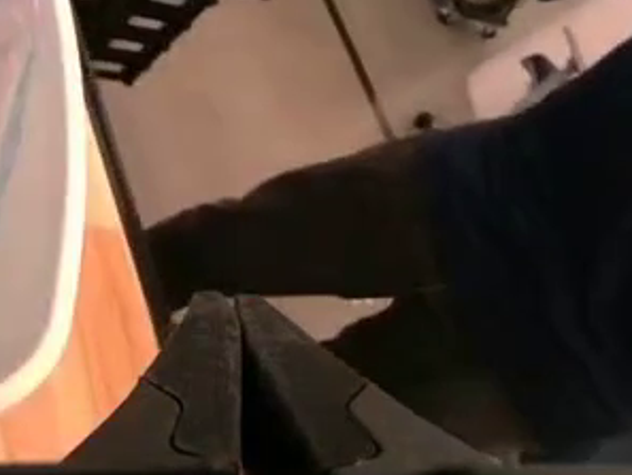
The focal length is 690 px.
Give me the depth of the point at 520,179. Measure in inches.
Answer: 36.7 inches
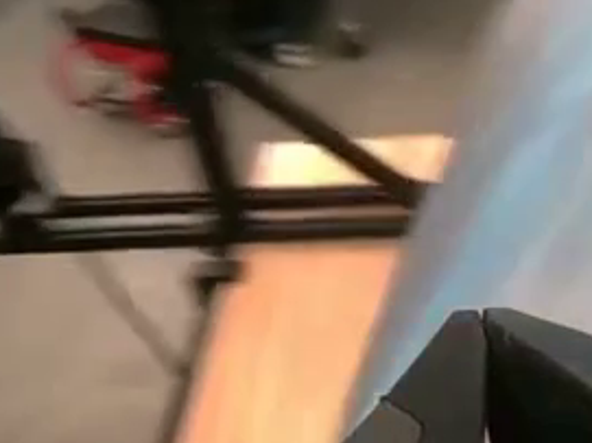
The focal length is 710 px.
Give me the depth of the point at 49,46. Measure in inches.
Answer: 118.6 inches
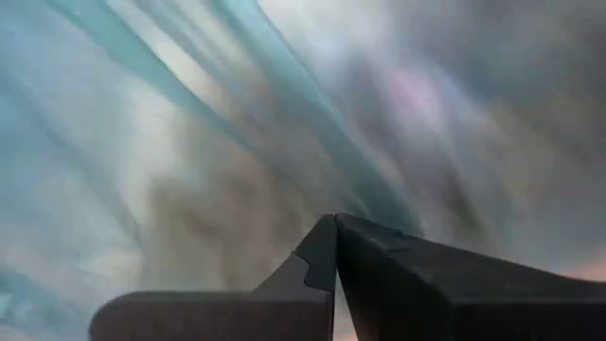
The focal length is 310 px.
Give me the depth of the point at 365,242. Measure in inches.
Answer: 3.0 inches
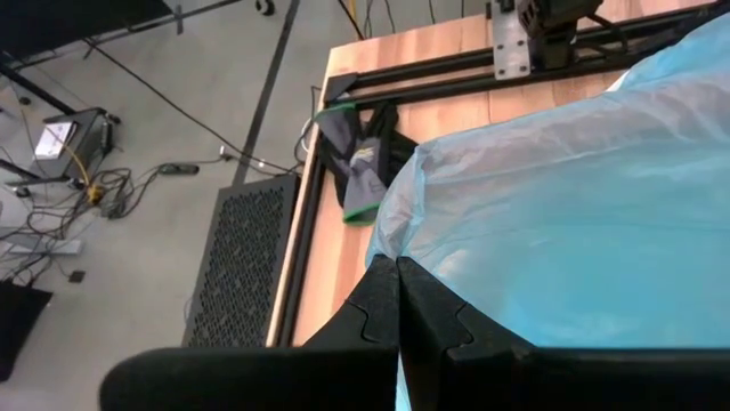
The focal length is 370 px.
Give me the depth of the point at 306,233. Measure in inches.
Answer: 22.8 inches
